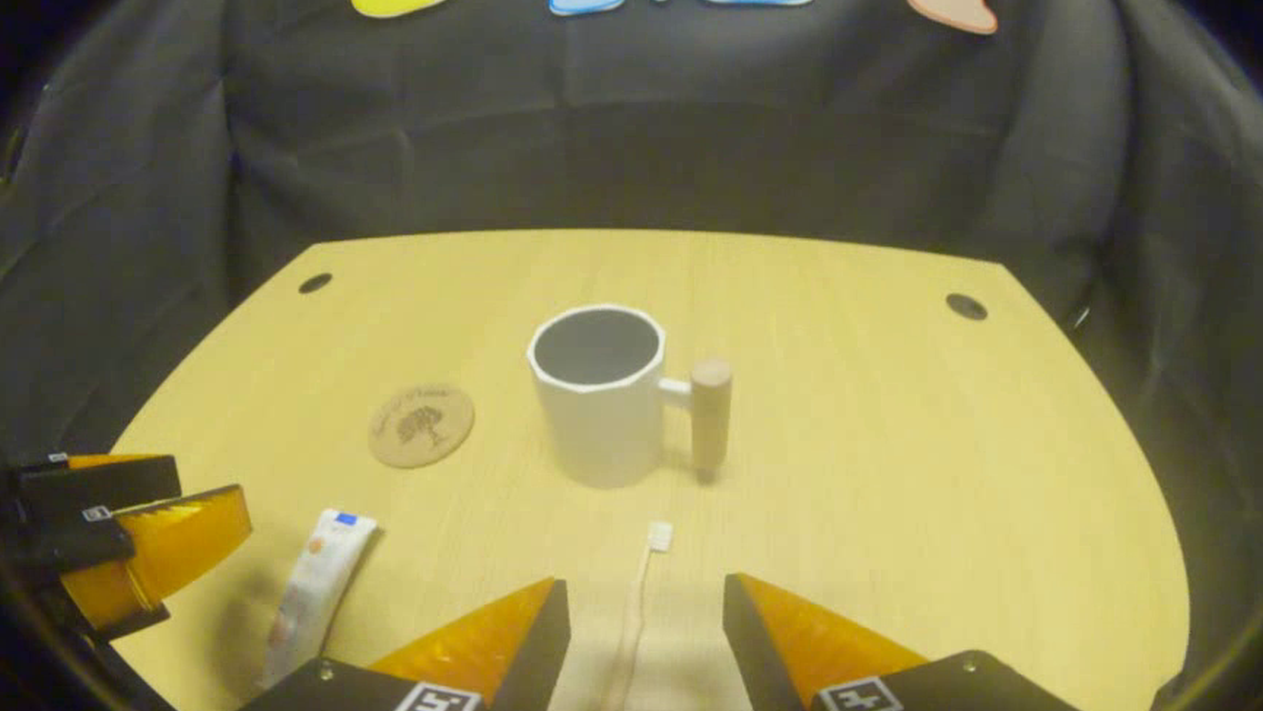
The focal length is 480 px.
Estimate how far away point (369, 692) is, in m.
0.064
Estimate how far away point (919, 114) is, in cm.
46.3
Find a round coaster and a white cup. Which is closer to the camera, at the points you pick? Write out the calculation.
Round coaster: pixel (423, 419), depth: about 33.8 cm
White cup: pixel (598, 346), depth: about 27.3 cm
Comparison: 27.3 < 33.8
Answer: white cup
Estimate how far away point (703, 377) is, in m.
0.220
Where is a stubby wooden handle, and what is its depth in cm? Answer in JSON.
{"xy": [709, 371], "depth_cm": 22.2}
